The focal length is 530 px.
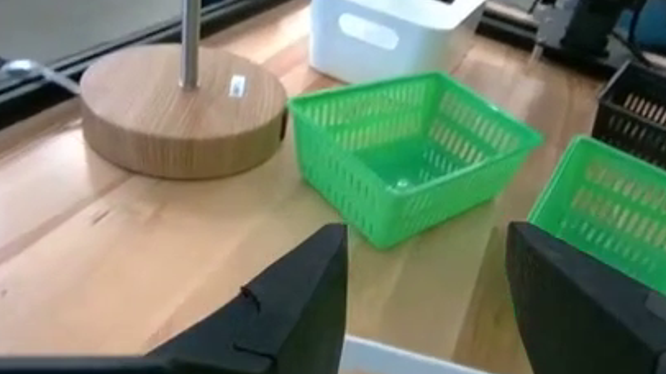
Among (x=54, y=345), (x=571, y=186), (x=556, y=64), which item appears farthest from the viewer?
(x=556, y=64)

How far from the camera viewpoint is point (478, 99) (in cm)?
39.9

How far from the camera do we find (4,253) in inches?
11.61

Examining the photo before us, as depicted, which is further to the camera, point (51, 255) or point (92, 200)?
point (92, 200)

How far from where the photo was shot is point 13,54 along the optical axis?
87.99 inches

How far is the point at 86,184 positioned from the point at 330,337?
0.30 m

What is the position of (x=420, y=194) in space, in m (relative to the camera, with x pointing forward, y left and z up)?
(0.311, -0.052, -0.004)

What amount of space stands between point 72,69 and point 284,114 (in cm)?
16.5

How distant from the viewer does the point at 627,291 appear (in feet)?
0.23

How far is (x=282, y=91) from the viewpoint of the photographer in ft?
1.36

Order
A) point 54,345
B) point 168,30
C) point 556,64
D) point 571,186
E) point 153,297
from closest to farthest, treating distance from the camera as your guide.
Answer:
1. point 54,345
2. point 153,297
3. point 571,186
4. point 168,30
5. point 556,64

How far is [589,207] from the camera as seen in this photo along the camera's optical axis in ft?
1.27

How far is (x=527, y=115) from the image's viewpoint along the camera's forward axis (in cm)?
52.9

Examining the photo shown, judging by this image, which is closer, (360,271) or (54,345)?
(54,345)

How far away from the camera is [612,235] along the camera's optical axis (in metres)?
0.38

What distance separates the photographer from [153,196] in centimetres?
34.7

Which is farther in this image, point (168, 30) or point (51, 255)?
point (168, 30)

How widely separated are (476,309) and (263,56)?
1.102 ft

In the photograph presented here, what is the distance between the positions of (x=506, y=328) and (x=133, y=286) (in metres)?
0.20

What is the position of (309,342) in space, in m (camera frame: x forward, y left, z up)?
(0.072, 0.003, -0.020)

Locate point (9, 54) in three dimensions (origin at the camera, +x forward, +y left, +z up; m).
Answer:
(2.227, 1.292, 0.534)

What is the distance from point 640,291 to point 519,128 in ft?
1.05

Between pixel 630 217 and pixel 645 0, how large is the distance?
37.3cm
